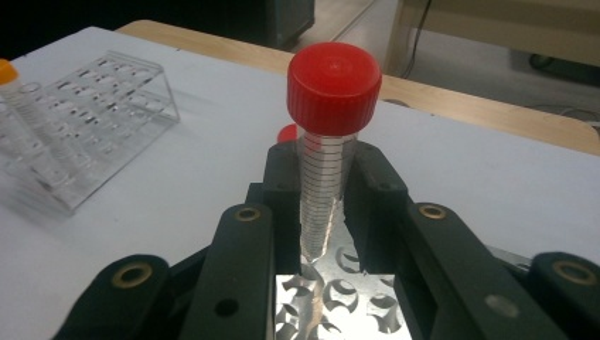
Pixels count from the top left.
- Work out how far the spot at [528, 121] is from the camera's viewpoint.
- Roughly 0.407 meters.
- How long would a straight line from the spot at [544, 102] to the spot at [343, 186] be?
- Roughly 1.982 meters.
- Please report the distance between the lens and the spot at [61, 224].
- Roughly 0.271 meters.
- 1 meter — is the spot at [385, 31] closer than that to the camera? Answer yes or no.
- No.
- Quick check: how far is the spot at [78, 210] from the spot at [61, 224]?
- Roughly 0.017 meters.
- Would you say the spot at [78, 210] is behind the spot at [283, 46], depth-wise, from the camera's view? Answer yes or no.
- No.
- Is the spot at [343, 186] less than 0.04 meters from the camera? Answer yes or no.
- No.
